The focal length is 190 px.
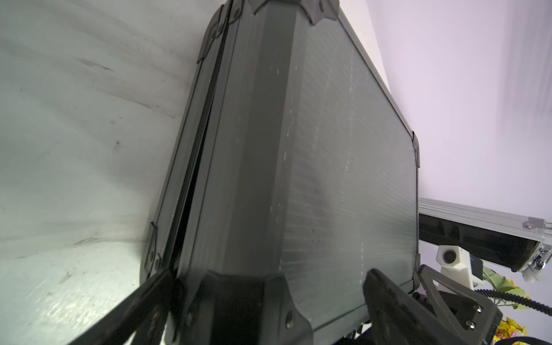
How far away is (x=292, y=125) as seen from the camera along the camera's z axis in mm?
97

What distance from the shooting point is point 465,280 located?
28.8 cm

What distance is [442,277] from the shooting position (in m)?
0.255

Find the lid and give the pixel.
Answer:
(328,149)

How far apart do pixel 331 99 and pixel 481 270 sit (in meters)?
0.387

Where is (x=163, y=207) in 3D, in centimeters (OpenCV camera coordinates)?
(-7.7, 2.5, 13.7)

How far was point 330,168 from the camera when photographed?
0.132 metres

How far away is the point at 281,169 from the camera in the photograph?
0.086m

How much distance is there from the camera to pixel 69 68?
0.118 metres

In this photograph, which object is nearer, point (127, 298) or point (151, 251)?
point (127, 298)

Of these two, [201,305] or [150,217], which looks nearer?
[201,305]

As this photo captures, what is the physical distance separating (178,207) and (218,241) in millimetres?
49

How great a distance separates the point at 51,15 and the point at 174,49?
0.067 meters

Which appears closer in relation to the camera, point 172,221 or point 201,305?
point 201,305

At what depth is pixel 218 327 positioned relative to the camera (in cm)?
6.5

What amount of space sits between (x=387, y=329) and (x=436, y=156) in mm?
717

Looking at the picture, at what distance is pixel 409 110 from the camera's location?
53.8cm

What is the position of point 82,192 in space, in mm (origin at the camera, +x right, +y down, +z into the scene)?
(-124, 14, 126)
